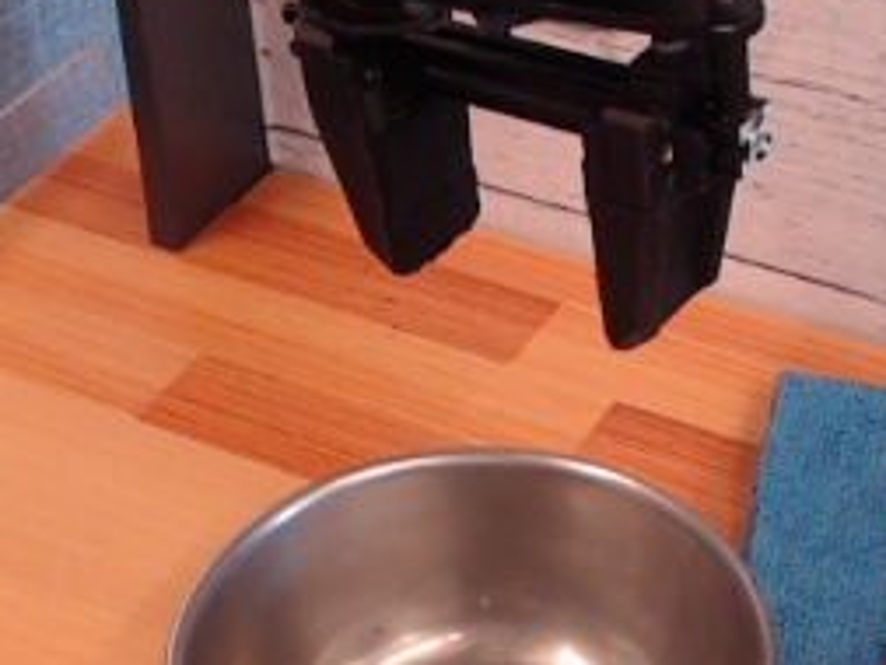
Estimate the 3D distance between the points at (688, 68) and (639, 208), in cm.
2.4
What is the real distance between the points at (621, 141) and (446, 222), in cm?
7.6
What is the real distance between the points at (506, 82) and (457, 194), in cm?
4.9
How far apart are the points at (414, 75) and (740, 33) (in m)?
0.074
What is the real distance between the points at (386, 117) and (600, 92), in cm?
5.2
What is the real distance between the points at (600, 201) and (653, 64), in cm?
2.5
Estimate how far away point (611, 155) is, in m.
0.354
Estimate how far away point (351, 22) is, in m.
0.383
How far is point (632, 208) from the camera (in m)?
0.359
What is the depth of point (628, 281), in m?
0.372
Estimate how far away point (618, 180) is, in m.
0.356
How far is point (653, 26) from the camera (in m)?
0.340
